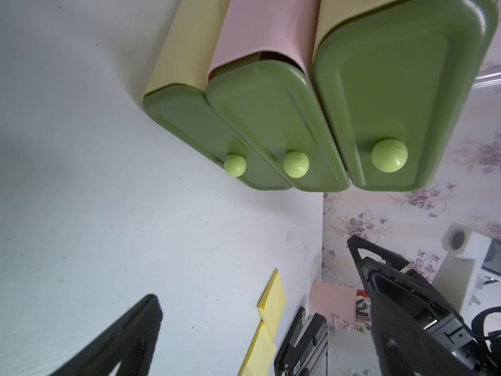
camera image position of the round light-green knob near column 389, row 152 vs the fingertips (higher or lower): Higher
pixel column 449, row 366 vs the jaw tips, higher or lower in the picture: Lower
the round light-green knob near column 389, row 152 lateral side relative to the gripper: Right
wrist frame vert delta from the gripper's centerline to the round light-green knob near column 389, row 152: Up: 1.6 in
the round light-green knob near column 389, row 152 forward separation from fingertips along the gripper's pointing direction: 3.1 in
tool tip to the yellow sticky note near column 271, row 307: 12.3 in
